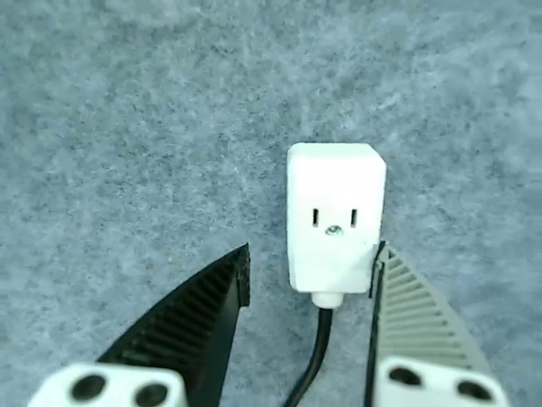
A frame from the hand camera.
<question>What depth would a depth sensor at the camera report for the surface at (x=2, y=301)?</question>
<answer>approx. 6.2 in</answer>
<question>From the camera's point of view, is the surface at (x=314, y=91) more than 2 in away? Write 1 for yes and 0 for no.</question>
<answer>1</answer>
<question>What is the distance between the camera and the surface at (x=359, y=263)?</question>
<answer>approx. 4.9 in</answer>
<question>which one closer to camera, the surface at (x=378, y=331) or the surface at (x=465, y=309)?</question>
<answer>the surface at (x=378, y=331)</answer>
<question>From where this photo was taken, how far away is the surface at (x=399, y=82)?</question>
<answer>approx. 4.9 in</answer>
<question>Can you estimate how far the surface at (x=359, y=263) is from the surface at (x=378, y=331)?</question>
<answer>approx. 1.5 in</answer>
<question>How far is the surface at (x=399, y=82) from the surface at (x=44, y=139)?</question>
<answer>approx. 4.8 in</answer>
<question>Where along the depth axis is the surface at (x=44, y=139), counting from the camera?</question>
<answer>approx. 5.2 in</answer>
